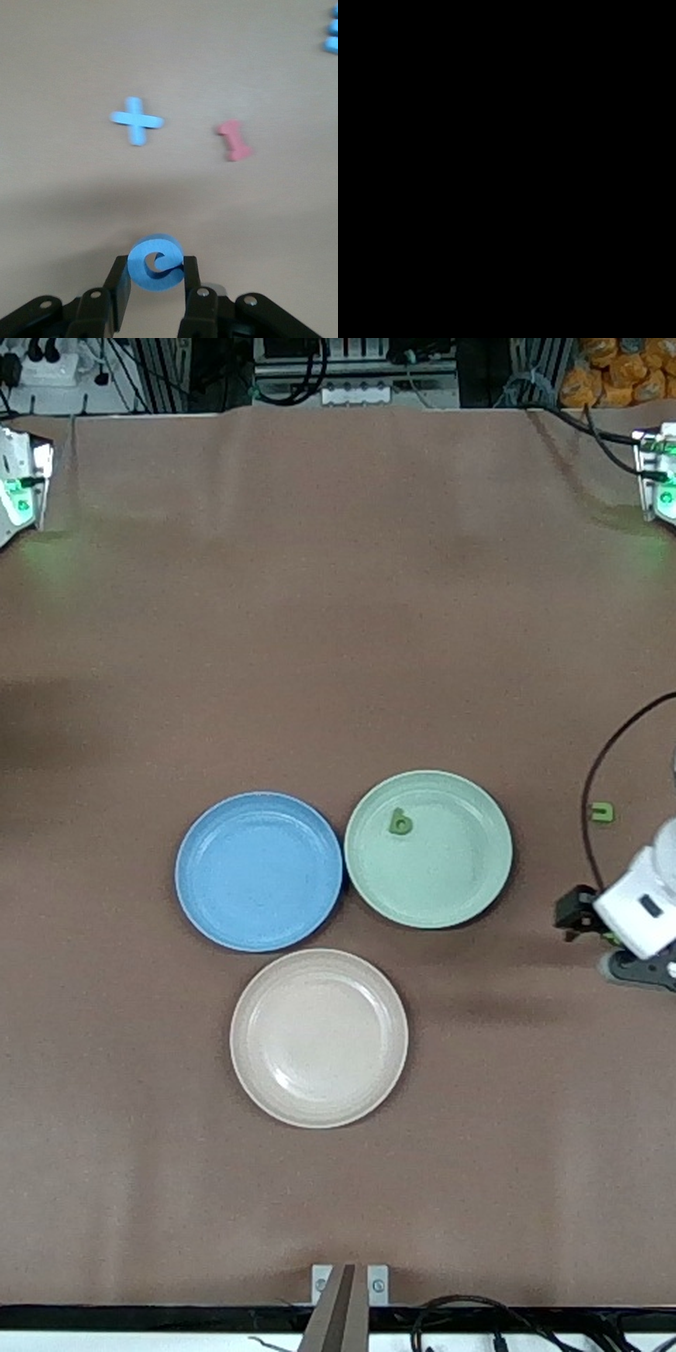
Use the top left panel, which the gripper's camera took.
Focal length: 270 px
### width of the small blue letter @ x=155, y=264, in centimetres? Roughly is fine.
3 centimetres.

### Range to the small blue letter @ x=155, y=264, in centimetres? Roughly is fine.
15 centimetres.

